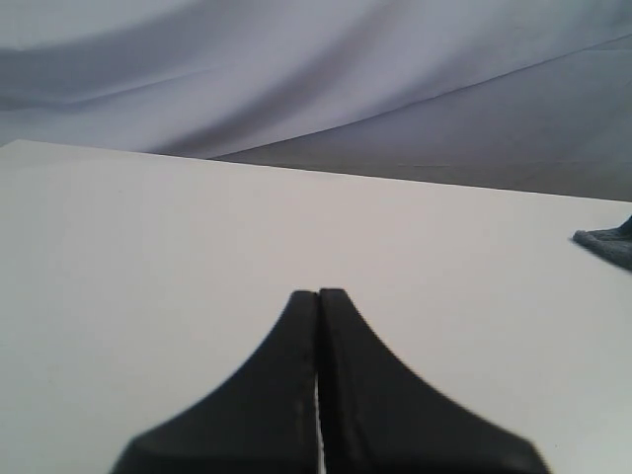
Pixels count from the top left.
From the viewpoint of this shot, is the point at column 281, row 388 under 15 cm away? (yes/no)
yes

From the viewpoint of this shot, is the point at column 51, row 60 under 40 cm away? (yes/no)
no

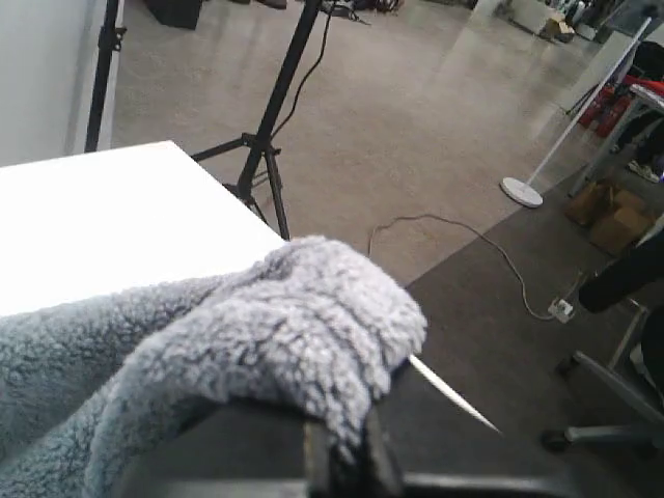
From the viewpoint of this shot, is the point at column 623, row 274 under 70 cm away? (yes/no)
no

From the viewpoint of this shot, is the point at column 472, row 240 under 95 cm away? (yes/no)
no

